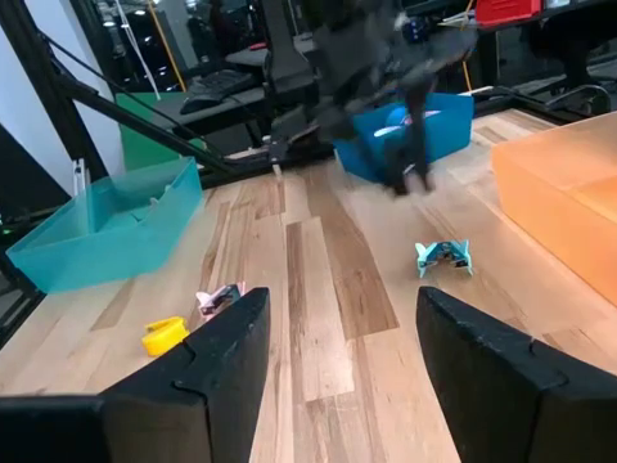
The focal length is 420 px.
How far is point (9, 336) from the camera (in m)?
0.46
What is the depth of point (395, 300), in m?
0.35
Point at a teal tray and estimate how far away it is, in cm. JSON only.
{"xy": [106, 239], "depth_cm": 48.4}
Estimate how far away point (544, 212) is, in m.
0.34
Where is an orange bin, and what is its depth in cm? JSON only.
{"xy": [603, 179], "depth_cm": 43.6}
